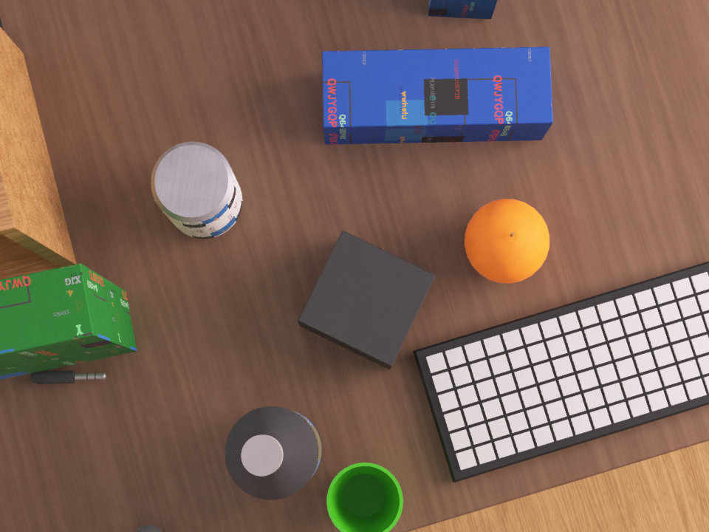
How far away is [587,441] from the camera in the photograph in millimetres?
1263

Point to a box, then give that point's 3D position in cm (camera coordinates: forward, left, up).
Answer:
[365, 299], at (122.7, -1.1, -3.1)

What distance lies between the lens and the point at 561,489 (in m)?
1.894

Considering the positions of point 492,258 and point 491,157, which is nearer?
point 492,258

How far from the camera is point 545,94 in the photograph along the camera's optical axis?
1.239 meters

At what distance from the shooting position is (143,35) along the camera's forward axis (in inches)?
52.10

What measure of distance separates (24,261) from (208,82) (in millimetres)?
251

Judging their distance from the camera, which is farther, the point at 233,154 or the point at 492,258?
the point at 233,154

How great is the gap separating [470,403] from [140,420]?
0.315 meters

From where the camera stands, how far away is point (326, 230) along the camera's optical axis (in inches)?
51.17

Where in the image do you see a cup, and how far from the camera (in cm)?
(365, 499), 126.4 cm

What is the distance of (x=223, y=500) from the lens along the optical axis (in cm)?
126.8

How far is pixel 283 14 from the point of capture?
132.6cm

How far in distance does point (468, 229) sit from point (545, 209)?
0.096 metres

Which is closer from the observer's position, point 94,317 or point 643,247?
point 94,317

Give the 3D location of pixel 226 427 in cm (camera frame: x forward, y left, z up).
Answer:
(127.6, 12.3, -15.4)

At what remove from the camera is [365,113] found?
4.057 feet

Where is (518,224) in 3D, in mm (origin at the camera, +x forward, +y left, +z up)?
(1228, -151, 38)

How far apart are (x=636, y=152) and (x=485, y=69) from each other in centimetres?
18.4
